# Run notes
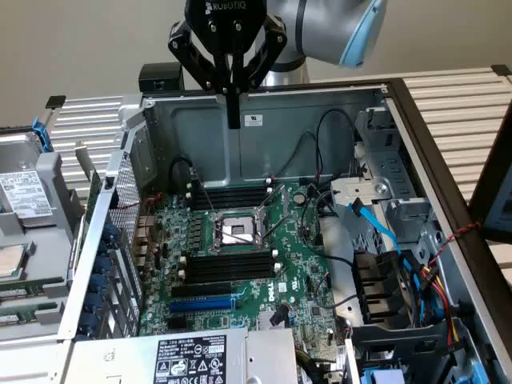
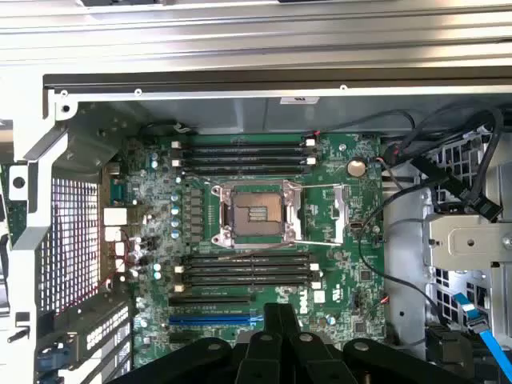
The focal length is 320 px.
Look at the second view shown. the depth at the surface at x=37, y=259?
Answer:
20.9 centimeters.
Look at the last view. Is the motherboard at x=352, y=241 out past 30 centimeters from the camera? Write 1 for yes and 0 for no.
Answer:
1
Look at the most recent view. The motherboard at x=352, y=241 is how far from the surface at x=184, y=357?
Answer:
29.5 centimeters.
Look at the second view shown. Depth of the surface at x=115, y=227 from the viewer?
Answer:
33.1 centimeters.
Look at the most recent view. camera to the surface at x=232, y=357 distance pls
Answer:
10.2 centimeters.
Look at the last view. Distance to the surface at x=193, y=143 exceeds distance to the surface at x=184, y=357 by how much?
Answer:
26.7 centimeters.
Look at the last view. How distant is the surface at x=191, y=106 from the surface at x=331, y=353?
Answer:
22.1 centimeters.
